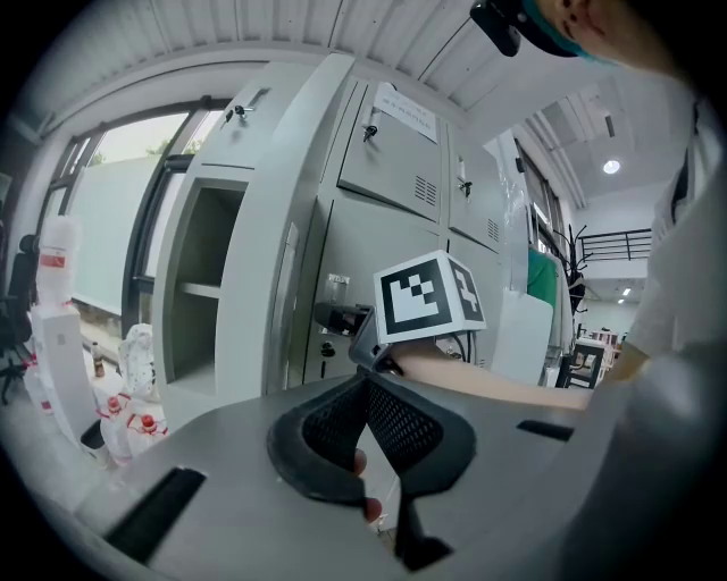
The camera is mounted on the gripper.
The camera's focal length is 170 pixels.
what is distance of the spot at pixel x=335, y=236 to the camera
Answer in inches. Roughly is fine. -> Roughly 12 inches.
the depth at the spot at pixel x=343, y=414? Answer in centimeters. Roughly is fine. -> Close to 8 centimeters.
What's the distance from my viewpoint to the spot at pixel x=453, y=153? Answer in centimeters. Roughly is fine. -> About 41 centimeters.
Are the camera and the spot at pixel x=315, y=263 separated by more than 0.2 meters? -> yes
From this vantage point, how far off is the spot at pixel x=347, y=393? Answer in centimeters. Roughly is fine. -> Its depth is about 9 centimeters.
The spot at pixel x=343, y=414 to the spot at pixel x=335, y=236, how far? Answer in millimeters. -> The distance is about 287 millimeters.
